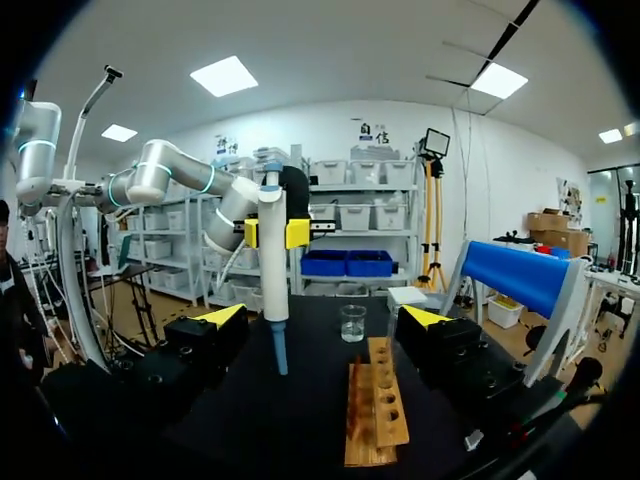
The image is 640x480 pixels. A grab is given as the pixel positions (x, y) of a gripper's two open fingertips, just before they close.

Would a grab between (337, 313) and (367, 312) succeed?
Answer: No

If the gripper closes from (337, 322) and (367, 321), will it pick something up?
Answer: Yes

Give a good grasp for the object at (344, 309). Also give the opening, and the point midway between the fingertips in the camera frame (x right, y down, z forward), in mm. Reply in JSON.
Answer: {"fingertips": [[336, 320], [368, 320]], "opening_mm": 84, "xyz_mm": [71, 221, 502]}

